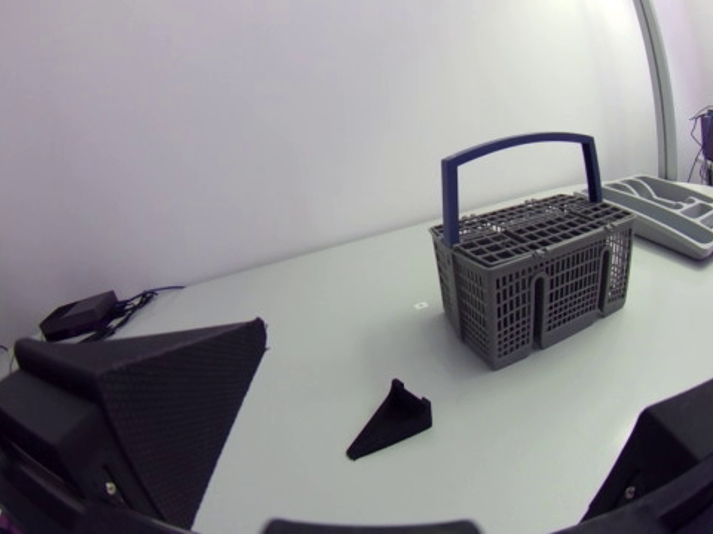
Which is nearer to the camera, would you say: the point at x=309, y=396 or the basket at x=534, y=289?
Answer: The basket at x=534, y=289 is closest.
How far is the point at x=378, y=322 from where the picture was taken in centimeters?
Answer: Roughly 45.8 centimetres.
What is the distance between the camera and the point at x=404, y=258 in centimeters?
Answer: Its depth is about 64.5 centimetres.
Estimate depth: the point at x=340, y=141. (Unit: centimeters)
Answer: About 74.6 centimetres.
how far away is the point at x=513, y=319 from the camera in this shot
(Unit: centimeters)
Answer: Looks like 29.4 centimetres.
